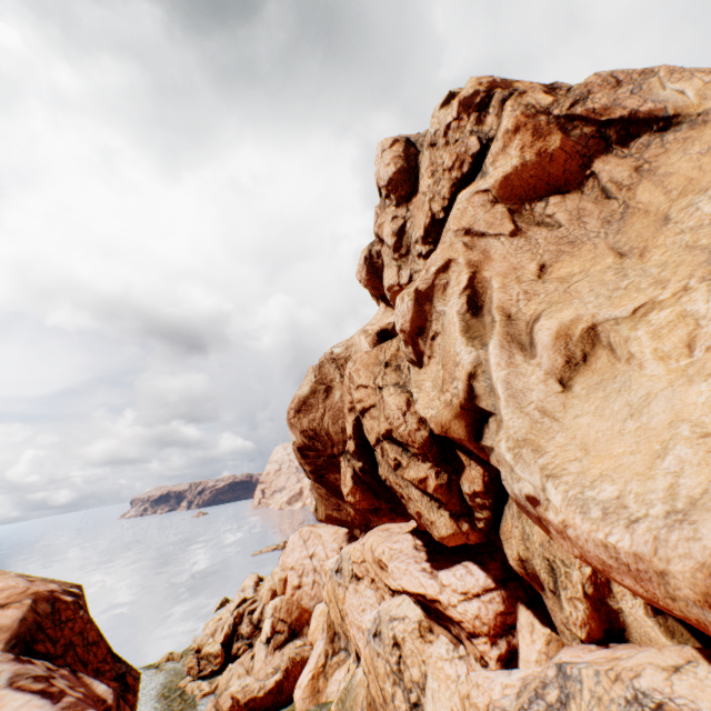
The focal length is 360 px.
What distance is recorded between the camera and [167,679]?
32.6 m

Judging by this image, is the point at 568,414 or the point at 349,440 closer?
the point at 568,414

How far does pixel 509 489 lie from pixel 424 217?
1226 cm

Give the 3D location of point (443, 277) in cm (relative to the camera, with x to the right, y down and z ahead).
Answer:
(283, -251, 1139)

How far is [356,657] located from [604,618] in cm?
2495

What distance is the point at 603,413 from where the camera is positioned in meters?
6.31

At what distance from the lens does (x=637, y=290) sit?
7.58 m

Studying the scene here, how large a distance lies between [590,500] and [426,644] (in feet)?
56.1

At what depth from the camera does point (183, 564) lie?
78.8m

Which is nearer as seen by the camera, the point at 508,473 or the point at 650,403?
the point at 650,403

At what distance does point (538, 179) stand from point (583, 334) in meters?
7.87

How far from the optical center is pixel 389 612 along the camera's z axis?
62.5ft

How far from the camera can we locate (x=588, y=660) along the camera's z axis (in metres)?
7.53

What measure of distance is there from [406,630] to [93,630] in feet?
45.2

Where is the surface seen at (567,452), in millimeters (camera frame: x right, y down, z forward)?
(3637, 1671, 6109)

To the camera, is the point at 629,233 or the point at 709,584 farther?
the point at 629,233

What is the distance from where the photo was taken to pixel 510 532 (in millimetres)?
11031

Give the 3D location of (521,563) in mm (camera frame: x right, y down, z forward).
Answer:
(4938, 6194, 10570)

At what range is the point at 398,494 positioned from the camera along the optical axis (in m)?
15.4

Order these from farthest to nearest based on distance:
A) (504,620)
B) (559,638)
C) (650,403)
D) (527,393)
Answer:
1. (504,620)
2. (559,638)
3. (527,393)
4. (650,403)

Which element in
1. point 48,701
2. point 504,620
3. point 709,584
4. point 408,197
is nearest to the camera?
point 709,584

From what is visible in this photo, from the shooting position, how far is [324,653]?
1123 inches

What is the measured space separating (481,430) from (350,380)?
6780 mm
